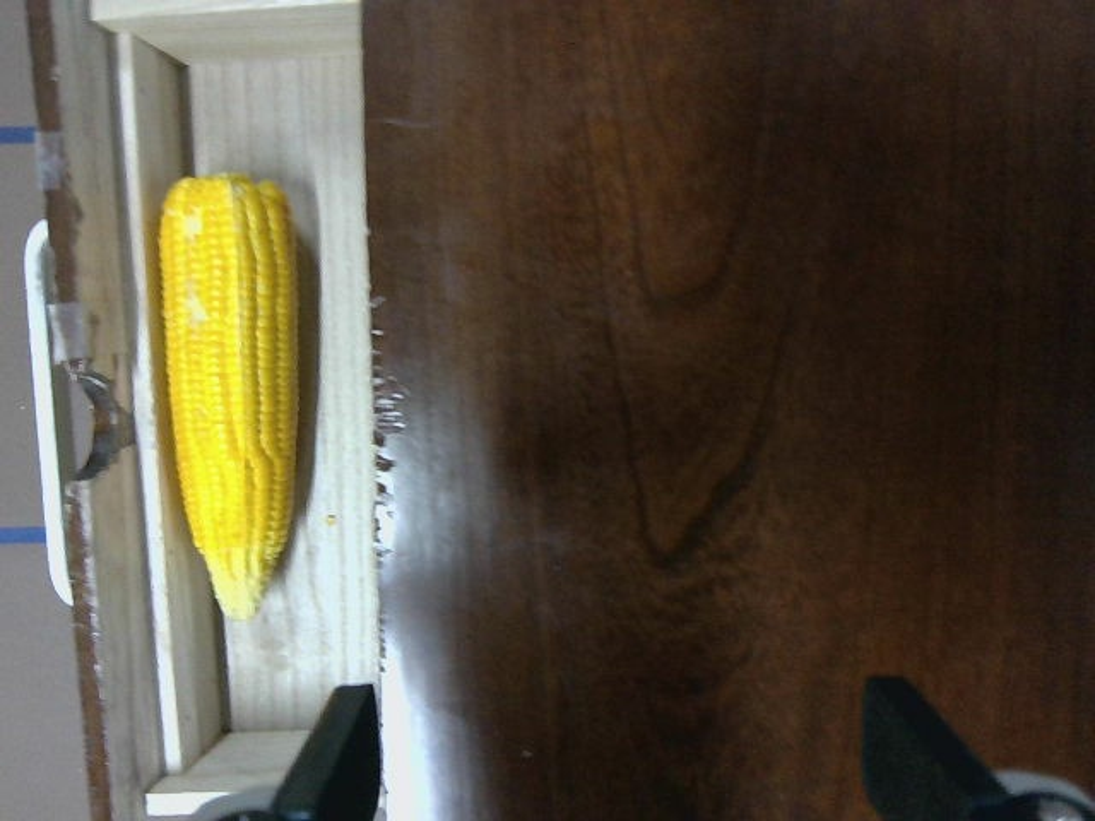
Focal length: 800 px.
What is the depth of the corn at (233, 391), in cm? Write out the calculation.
True size ~ 16.6 cm
Edges: (223, 175), (245, 617)
Apparent size = sqrt((245 - 223)**2 + (617 - 175)**2) = 443 px
Distance from the camera = focal length * true size / apparent size = 800 * 16.6 / 443 = 30.0 cm
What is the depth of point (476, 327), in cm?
23.1
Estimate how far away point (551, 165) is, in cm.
22.6
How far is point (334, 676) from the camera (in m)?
0.346
